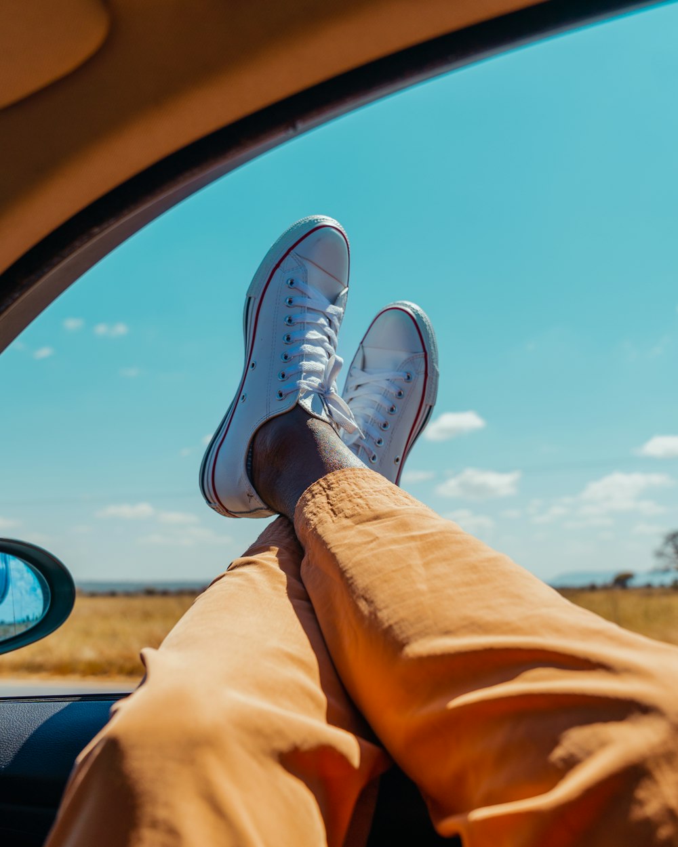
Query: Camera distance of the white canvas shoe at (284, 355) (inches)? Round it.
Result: Roughly 31in from the viewpoint.
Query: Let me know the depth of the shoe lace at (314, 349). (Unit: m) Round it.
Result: The camera is 0.78m from the shoe lace at (314, 349).
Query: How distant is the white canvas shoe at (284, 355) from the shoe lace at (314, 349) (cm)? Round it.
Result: It's about 3cm.
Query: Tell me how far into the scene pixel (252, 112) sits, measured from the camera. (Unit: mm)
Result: About 517mm.
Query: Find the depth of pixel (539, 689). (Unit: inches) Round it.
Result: It's roughly 15in from the lens.
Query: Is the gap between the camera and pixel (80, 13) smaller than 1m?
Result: Yes.
